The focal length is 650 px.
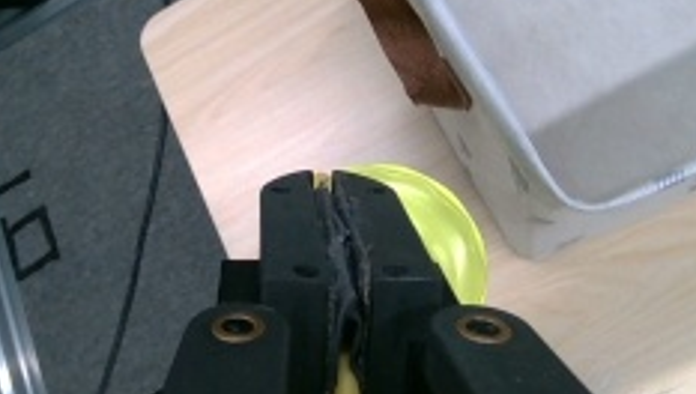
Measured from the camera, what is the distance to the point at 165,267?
1.180 meters

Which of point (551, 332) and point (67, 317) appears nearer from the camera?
point (551, 332)

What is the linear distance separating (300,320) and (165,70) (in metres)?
0.493

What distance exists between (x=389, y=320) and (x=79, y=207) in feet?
4.187

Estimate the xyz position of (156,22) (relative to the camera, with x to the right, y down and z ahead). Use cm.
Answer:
(-16.8, -15.3, 55.1)

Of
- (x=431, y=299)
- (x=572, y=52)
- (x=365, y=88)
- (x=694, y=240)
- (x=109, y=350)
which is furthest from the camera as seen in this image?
(x=109, y=350)

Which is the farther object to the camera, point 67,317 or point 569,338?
point 67,317

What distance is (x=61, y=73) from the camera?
4.320 feet

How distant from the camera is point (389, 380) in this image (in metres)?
0.088

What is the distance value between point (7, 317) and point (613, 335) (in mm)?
1168

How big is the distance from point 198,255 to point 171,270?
0.060m

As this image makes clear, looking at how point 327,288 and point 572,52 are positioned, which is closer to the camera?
point 327,288

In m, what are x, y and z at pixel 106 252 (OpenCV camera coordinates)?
(-0.469, 0.107, 1.210)

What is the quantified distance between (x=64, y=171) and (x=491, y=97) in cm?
117.4

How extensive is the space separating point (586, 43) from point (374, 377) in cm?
43.5

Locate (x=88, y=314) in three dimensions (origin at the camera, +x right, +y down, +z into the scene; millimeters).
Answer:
(-498, 226, 1191)

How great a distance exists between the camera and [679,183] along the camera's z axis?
0.289 meters

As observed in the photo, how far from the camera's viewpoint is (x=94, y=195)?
1.239 metres

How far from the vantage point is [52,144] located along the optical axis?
4.213 ft

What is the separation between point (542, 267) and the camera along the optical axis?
1.480 ft

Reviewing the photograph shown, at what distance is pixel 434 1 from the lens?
295 mm

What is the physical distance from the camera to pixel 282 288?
3.38 inches

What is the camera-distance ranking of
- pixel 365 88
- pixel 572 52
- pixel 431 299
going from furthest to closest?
pixel 365 88
pixel 572 52
pixel 431 299
